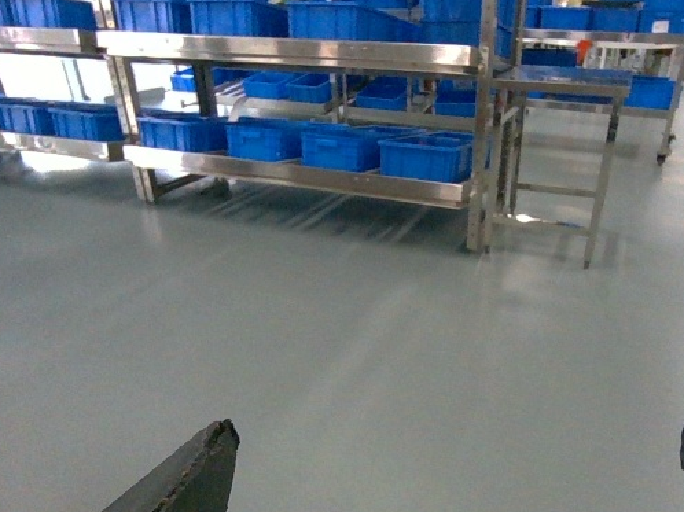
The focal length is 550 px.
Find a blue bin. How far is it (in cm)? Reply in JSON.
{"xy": [434, 157], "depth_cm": 233.0}
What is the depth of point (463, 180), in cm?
249.6
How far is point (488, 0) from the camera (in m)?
2.076
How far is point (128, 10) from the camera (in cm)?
252.6
